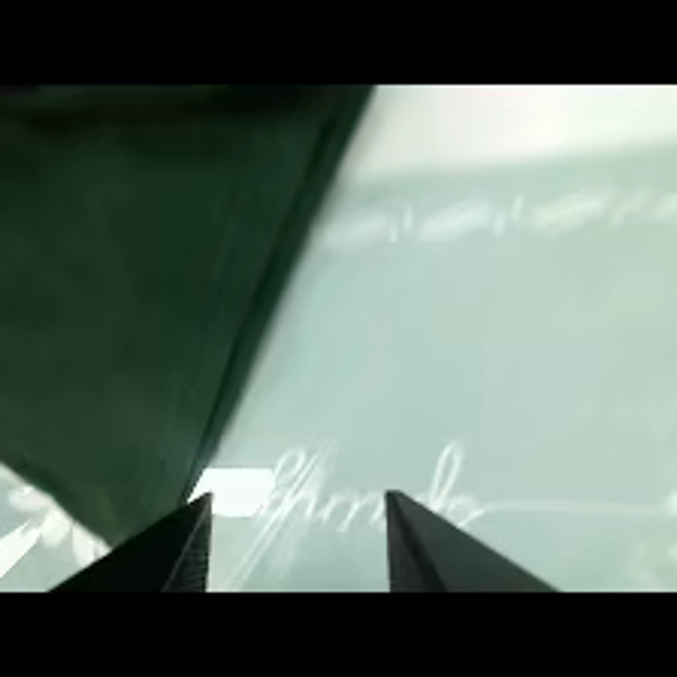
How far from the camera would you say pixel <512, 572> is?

Close to 14 centimetres.

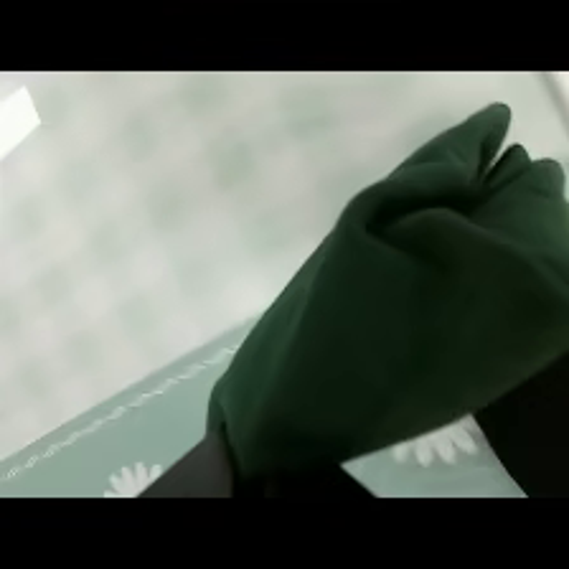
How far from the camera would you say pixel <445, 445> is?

Close to 51 centimetres.

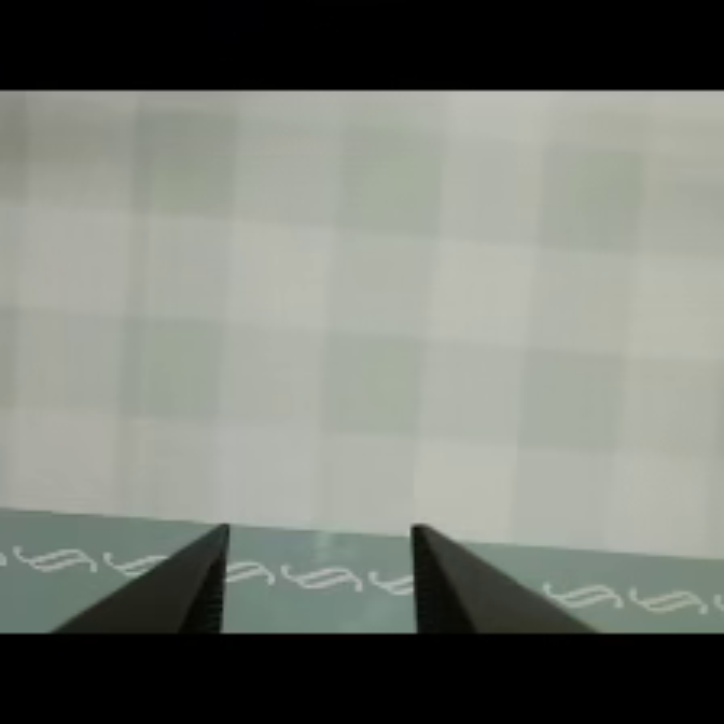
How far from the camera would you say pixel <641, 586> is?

Close to 31 centimetres.

